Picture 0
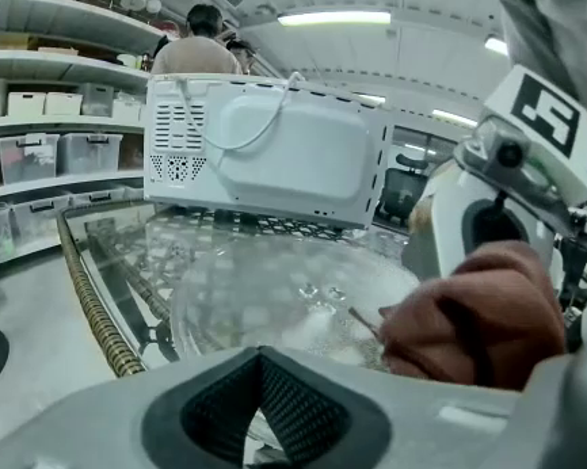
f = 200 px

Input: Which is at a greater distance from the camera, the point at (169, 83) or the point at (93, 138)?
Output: the point at (93, 138)
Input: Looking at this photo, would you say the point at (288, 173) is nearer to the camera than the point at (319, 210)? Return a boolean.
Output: true
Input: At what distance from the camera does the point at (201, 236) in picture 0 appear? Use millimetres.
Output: 302mm
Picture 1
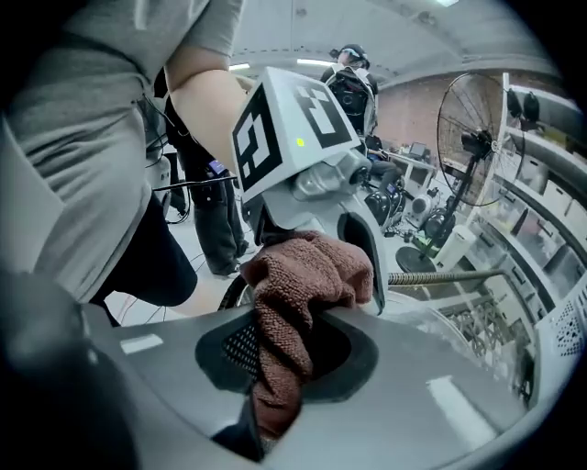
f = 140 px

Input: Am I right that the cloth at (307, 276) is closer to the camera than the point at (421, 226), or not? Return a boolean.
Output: true
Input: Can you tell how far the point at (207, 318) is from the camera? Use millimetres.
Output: 51mm
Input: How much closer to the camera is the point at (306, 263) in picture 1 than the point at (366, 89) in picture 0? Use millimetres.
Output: 3607mm
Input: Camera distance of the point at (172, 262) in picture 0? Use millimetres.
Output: 214mm
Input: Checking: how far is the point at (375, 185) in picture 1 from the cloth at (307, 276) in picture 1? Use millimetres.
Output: 2823mm
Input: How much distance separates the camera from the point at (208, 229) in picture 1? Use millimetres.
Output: 606mm
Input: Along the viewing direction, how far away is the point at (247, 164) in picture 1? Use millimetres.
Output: 83mm
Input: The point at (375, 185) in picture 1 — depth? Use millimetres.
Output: 2266mm
